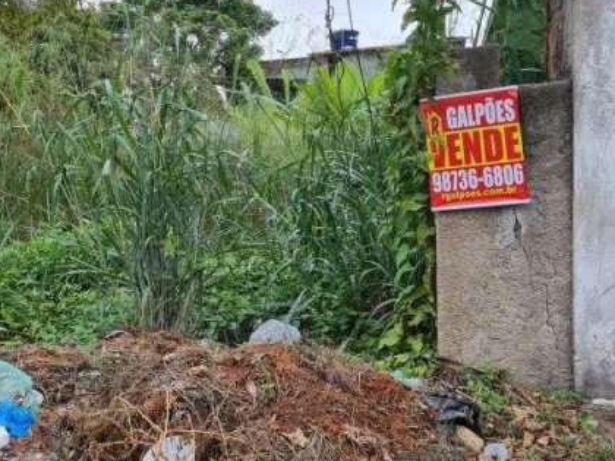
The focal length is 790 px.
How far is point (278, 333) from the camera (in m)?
3.756
